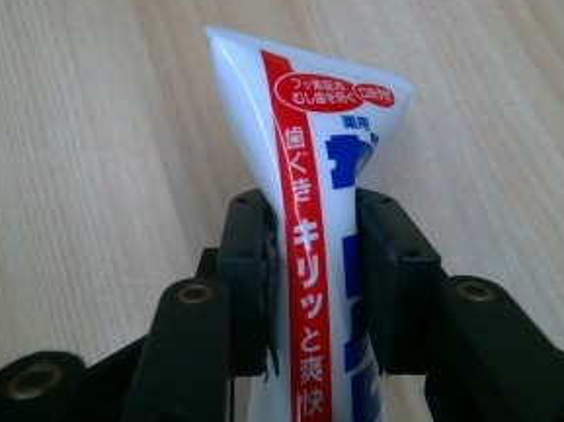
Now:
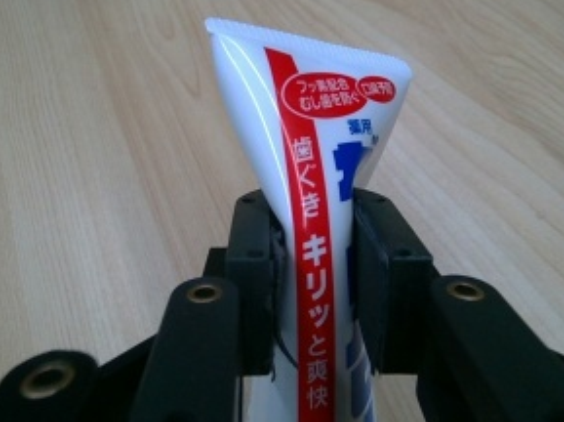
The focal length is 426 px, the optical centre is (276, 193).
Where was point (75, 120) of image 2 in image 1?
[69, 0]
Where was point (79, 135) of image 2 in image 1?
[75, 26]
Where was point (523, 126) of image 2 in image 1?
out of view
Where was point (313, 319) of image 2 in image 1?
moved
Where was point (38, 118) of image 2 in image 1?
out of view
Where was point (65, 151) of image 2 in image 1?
[56, 49]
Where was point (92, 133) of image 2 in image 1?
[95, 26]
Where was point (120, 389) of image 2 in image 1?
on the gripper
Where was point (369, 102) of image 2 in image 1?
moved
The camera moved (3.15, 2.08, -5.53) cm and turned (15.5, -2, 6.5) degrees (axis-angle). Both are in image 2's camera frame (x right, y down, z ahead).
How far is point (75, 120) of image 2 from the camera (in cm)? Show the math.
Match in image 1: (69, 0)
Lens distortion: small
Without the rotation = (69, 0) rotated by (-15.5, 2, -6.5) degrees = (89, 149)
Shift in y = 149 - 120 = 29 px
Pixels from centre = 149 - 193 = -44 px
Depth = (focal length * move down - pixels from centre * move ahead) / shift = (426 * 2.08 - (-44) * (-5.53)) / 29 = (886.08 - 243.32) / 29 = 642.76 / 29 = 22.2 cm
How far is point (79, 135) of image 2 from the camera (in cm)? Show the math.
Match in image 1: (75, 26)
Lens distortion: small
Without the rotation = (75, 26) rotated by (-15.5, 2, -6.5) degrees = (94, 171)
Shift in y = 171 - 135 = 36 px
Pixels from centre = 171 - 193 = -22 px
Depth = (focal length * move down - pixels from centre * move ahead) / shift = (426 * 2.08 - (-22) * (-5.53)) / 36 = (886.08 - 121.66) / 36 = 764.42 / 36 = 21.2 cm
